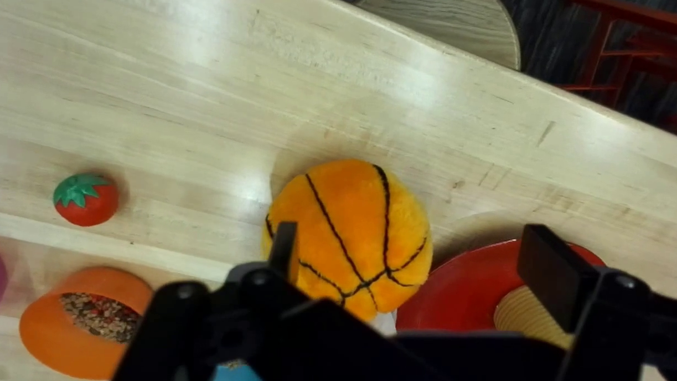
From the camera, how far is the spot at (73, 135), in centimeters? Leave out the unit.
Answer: 32.9
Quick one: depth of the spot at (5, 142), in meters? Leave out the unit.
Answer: 0.326
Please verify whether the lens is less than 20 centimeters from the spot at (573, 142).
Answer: No
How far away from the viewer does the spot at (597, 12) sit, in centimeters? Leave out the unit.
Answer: 129.6
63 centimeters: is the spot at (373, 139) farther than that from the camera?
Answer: No
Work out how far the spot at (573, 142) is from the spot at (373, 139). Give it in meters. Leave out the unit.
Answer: 0.186
